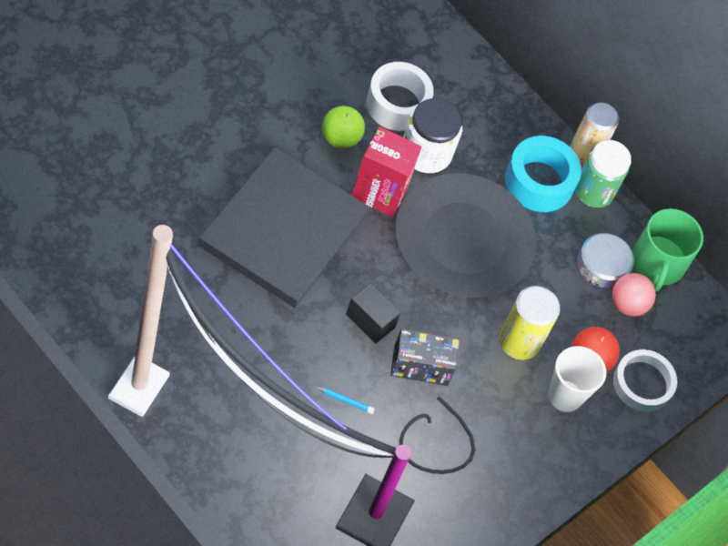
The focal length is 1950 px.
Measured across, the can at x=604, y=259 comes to 9 centimetres.
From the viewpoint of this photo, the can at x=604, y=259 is 305 centimetres away.
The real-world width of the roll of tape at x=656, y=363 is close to 9 centimetres.
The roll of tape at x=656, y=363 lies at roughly 300 centimetres from the camera.
